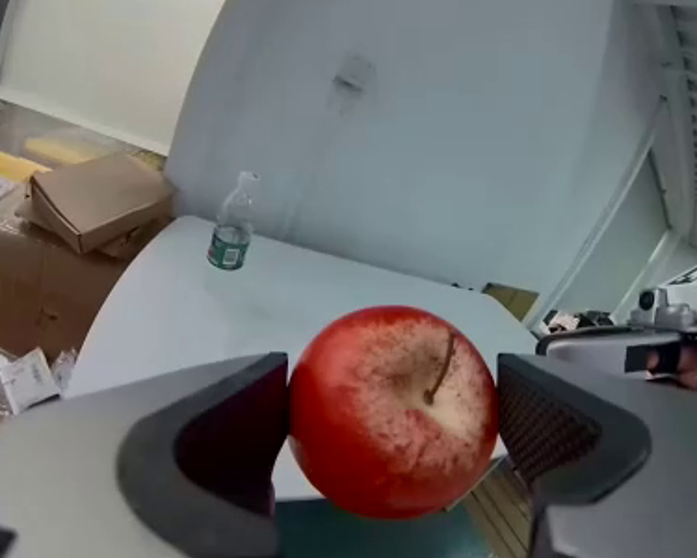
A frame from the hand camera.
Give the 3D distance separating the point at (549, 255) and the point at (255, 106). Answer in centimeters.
163.1 centimeters
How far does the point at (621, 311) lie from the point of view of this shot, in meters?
Estimated at 3.423 meters.
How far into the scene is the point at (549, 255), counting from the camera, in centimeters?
I'd estimate 137.6 centimeters.
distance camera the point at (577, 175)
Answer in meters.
Depth: 1.059 meters.
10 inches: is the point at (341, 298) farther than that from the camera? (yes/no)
Yes
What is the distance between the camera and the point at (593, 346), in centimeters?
14.9 centimeters, roughly.
